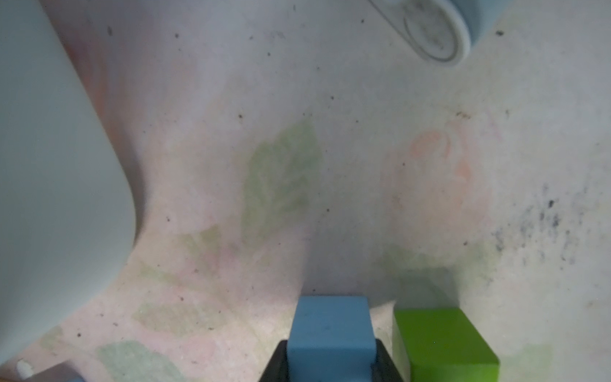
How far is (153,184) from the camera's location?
10.9cm

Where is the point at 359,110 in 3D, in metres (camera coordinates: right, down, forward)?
(0.021, -0.028, 0.094)

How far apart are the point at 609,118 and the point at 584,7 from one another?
38 mm

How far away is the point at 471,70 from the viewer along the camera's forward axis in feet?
0.285

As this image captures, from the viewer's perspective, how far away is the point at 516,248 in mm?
94

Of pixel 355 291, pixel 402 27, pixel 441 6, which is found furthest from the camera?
pixel 355 291

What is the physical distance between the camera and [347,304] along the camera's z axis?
98 mm

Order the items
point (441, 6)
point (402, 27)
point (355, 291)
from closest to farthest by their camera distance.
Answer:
point (441, 6), point (402, 27), point (355, 291)

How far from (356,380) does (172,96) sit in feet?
0.386

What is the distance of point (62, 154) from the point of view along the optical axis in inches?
3.04

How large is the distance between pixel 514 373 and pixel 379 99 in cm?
13.2

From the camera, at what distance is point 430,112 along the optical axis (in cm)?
9.1

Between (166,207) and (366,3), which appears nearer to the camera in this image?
(366,3)

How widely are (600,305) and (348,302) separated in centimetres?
11.0

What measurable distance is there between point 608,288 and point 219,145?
17.3 centimetres

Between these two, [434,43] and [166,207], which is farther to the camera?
[166,207]

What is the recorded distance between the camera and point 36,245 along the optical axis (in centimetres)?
6.5

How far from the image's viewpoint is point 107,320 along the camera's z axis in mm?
124

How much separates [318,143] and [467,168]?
0.059 m

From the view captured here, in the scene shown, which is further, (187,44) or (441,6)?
(187,44)

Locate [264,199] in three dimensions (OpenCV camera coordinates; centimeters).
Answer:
(-1.6, 0.4, 10.4)

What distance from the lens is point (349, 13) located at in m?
0.090

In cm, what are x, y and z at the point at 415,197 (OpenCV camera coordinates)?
(4.5, 0.3, 9.6)
